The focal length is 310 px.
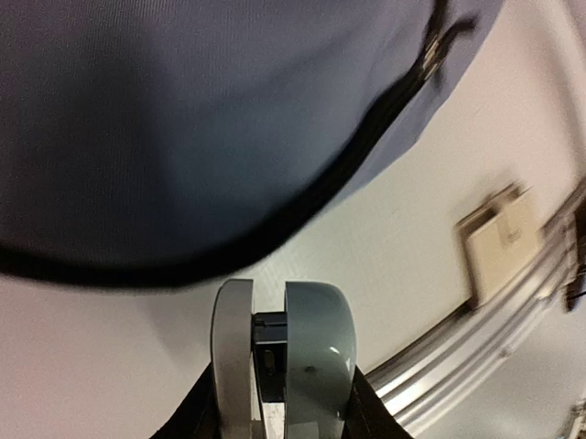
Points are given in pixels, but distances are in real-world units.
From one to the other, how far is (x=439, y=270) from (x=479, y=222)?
0.175 feet

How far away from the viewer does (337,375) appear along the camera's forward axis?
64 millimetres

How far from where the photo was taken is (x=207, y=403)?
0.064 meters

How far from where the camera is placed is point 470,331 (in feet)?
0.749

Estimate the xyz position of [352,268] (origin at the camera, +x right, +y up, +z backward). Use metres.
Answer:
(0.044, -0.036, -0.202)

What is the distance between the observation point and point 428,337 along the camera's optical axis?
0.225 m

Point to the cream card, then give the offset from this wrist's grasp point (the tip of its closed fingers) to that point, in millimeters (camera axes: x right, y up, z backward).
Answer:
(499,238), offset (182, 31, -129)

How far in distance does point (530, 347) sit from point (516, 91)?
28.9 cm

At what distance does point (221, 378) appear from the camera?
0.064 meters

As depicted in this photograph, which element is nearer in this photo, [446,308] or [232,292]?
[232,292]

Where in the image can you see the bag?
(183,111)

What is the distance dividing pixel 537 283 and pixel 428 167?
20.4 cm

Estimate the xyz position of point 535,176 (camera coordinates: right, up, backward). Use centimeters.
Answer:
(26.5, 4.0, -25.6)

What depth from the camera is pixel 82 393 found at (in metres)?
0.159

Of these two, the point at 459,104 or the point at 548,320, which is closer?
the point at 459,104

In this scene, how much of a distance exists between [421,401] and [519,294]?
0.145m

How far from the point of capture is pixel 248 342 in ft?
0.218

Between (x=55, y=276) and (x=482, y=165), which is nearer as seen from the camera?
(x=55, y=276)

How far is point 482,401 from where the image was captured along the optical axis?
0.809ft
